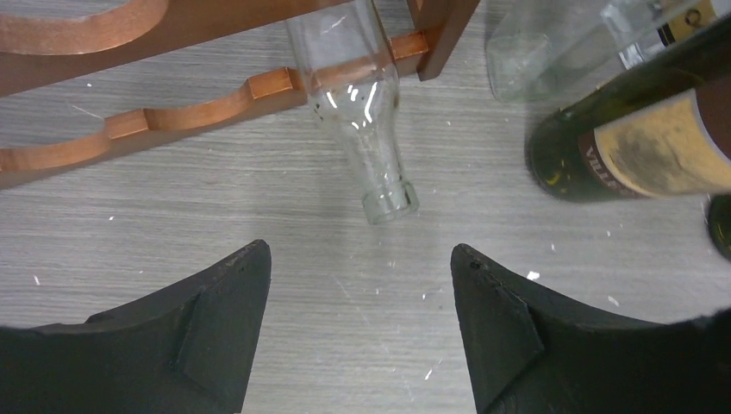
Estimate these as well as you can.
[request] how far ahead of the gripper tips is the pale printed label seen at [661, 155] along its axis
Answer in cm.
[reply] 3.9 centimeters
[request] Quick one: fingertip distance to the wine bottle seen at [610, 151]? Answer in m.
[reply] 0.142 meters
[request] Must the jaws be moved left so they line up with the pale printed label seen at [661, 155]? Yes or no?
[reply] No
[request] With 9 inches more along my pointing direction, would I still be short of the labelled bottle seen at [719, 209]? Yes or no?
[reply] No
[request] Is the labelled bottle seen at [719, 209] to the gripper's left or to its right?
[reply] Right
